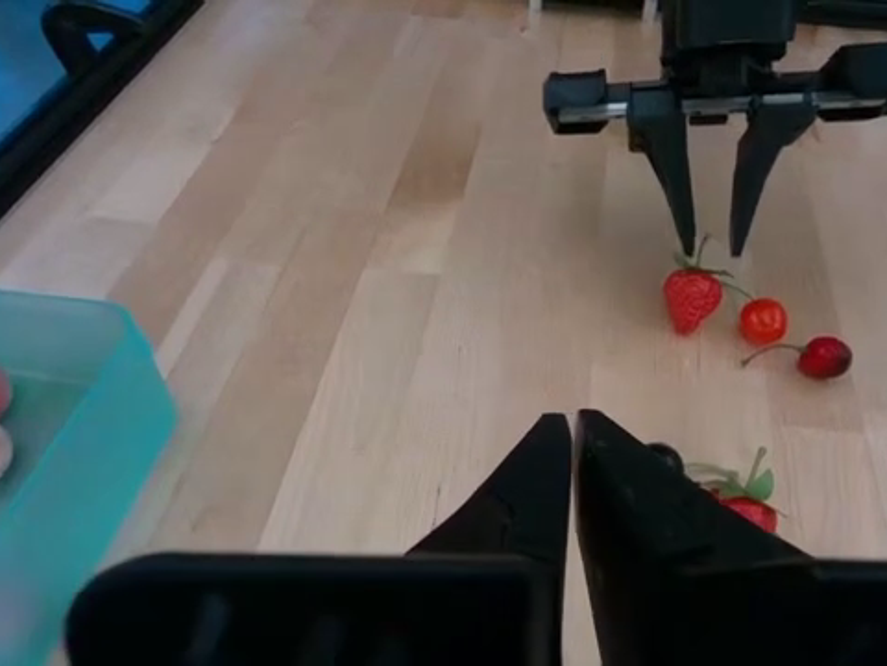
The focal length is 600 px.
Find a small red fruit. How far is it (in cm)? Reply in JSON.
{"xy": [764, 315], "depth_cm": 32.6}
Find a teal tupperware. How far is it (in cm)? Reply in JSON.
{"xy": [17, 537], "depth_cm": 20.8}
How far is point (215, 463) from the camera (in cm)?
28.8
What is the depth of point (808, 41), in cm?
54.5
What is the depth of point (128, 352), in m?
0.254
